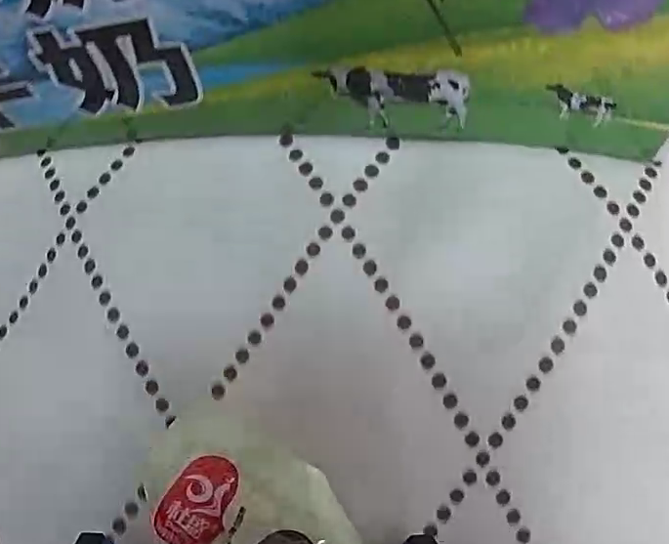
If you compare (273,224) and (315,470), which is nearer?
(315,470)

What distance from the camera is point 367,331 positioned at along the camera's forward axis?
128 mm

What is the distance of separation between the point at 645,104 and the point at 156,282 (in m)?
0.118

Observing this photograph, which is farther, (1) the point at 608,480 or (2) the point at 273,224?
(2) the point at 273,224

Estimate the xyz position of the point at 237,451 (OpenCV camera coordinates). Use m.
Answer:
(-0.019, 0.036, 0.116)

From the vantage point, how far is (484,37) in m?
0.105

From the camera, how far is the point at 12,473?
0.132m

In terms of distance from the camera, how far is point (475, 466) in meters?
0.115

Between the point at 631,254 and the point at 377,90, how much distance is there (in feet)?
0.215

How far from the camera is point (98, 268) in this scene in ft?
0.472

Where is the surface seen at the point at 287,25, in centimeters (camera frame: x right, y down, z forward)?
(-0.7, -4.7, 10.8)

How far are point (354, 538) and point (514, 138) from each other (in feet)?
0.311

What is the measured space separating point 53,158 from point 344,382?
0.103m

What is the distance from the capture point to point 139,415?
13.0cm

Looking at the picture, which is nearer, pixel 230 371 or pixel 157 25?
pixel 157 25

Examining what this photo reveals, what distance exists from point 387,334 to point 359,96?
0.052 m

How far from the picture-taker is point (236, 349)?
0.430 feet

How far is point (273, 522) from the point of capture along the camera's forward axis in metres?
0.107

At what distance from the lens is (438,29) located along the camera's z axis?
4.15 inches

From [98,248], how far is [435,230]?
0.271 feet

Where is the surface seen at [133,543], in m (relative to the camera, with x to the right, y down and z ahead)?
(-0.045, 0.061, 0.121)
